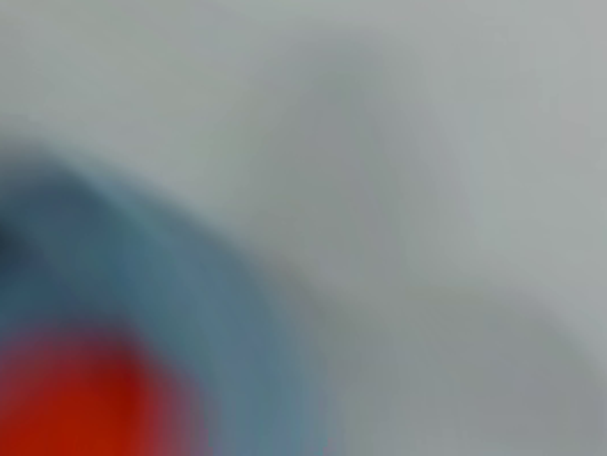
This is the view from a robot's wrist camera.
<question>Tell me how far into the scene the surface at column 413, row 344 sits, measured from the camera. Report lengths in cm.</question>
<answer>39.4 centimeters</answer>
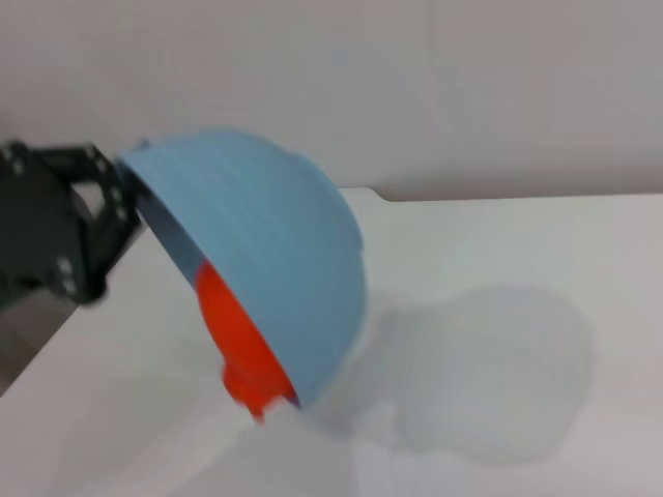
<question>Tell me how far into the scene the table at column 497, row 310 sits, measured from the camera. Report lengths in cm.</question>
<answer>43.9 centimeters</answer>
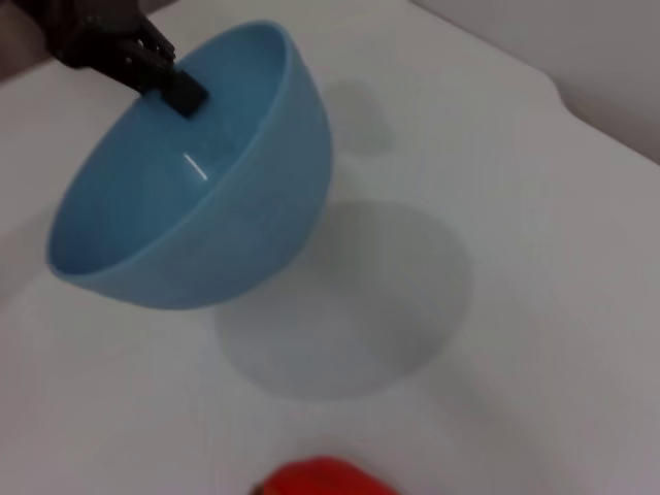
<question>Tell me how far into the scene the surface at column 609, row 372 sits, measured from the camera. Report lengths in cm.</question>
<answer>31.5 centimeters</answer>
